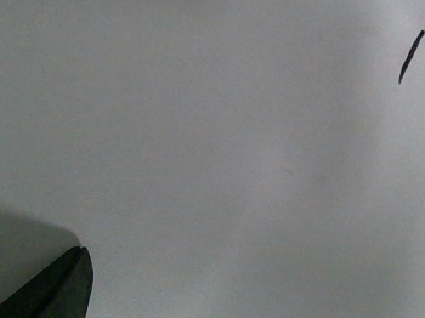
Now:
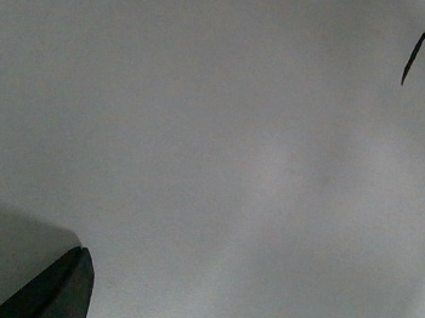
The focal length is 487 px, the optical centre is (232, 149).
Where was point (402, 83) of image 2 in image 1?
[400, 81]
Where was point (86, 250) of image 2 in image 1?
on the gripper
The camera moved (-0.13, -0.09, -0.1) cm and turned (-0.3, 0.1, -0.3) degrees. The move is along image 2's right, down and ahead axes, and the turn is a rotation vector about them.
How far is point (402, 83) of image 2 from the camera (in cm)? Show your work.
Match in image 1: (400, 81)
Lens distortion: small
Corrected for the turn = (400, 81) rotated by (0.3, -0.1, 0.3) degrees = (400, 79)
Parallax in y = 79 - 83 = -4 px, too small to triangulate
Estimated depth: about 16.4 cm
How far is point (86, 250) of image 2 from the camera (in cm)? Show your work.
Match in image 1: it moves with the camera, so can't triangulate
Estimated depth: about 9.7 cm
